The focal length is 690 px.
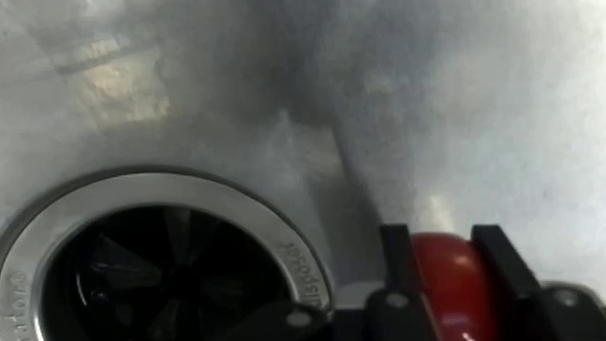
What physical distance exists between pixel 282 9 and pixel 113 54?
5.0cm

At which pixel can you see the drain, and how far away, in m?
(177, 292), 0.262 m

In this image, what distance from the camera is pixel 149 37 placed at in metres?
0.196

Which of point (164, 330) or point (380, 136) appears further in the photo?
point (164, 330)

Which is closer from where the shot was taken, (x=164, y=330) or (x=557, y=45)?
(x=557, y=45)

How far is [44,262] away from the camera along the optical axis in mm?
226

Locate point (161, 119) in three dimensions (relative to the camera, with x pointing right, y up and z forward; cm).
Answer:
(-4.2, 1.5, 20.6)

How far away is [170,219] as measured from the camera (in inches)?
9.57

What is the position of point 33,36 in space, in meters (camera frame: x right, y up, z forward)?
(-0.075, 0.037, 0.195)

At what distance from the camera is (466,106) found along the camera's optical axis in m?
0.206

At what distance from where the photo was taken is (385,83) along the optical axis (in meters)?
0.203

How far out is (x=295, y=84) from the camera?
0.664ft

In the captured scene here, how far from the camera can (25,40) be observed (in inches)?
7.68

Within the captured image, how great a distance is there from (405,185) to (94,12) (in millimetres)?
105

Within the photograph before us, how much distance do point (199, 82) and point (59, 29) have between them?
41mm

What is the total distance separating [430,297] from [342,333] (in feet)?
0.095

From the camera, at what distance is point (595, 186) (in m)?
0.216
